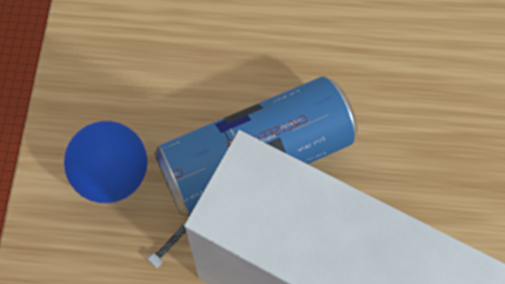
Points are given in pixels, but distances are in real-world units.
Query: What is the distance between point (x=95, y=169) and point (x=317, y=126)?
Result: Roughly 15 centimetres
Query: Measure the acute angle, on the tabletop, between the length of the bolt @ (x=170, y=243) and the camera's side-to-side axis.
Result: Roughly 49 deg
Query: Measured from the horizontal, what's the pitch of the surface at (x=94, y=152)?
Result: Roughly 8 deg
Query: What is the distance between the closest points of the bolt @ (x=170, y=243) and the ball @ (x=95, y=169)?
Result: Roughly 4 centimetres
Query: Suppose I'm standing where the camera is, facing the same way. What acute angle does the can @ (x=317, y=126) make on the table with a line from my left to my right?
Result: Roughly 25 deg
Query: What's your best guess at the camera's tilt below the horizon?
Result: Roughly 70 deg
